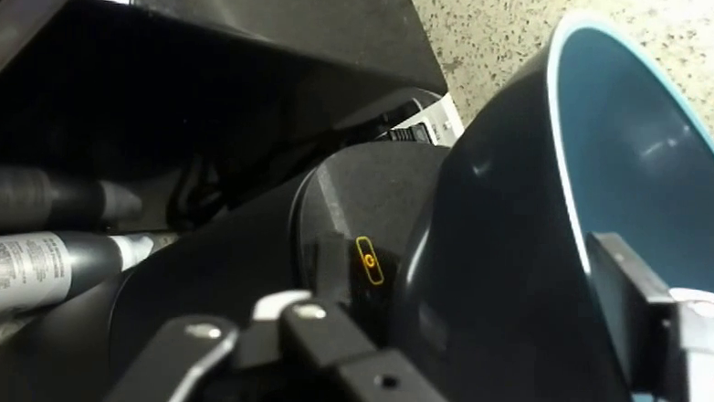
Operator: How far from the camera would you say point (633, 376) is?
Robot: 15.2 centimeters
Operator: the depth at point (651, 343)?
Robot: 14.0 centimeters
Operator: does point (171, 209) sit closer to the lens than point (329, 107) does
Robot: no
